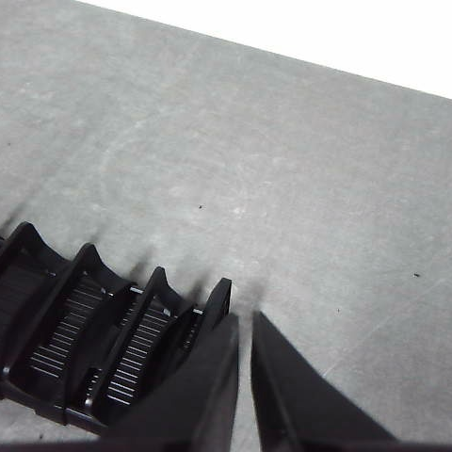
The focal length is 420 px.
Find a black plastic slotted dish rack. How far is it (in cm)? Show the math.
Position in the image: (55, 355)
Endpoints: (34, 409), (83, 245)
Apparent size = √((83 − 34)² + (409 − 245)²) = 171 px
Actual size ≈ 12.2 cm
Distance = focal length × actual size / apparent size = 420 × 12.2 / 171 = 30.0 cm
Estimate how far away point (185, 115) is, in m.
0.519
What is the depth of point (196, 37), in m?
0.615
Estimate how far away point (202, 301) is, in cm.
38.3
